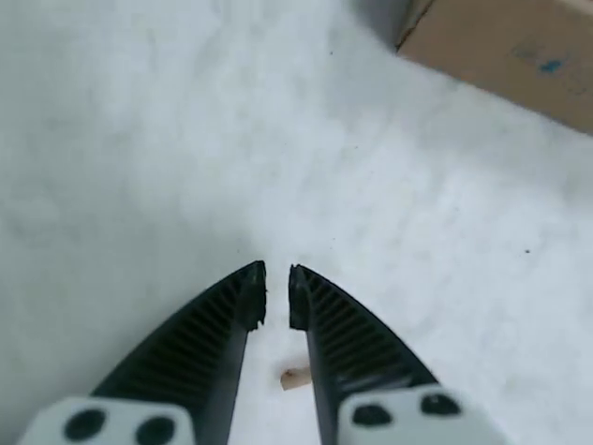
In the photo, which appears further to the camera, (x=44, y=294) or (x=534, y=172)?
(x=534, y=172)

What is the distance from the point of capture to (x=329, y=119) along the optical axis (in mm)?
155

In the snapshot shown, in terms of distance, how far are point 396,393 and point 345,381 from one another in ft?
0.037

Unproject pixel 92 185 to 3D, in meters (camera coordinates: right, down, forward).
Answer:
(-0.068, -0.013, 0.144)

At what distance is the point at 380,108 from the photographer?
0.158 metres

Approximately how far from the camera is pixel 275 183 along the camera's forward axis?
0.151 metres

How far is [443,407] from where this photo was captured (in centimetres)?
7.7

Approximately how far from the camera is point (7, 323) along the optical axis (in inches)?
5.32

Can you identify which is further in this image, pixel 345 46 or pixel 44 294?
pixel 345 46

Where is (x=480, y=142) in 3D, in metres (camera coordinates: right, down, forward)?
(0.070, -0.030, 0.161)

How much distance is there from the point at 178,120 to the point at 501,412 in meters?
0.153

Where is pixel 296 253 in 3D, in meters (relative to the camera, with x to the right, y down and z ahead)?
(0.000, 0.011, 0.148)

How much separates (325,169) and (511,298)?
0.083 m

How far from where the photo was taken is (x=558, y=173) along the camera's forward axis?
0.534 feet

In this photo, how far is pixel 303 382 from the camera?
0.138 meters

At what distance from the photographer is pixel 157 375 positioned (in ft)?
0.285

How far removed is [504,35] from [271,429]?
0.146 metres

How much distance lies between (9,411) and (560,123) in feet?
0.715

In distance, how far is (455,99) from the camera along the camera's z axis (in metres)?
0.161

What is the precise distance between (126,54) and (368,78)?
0.287ft
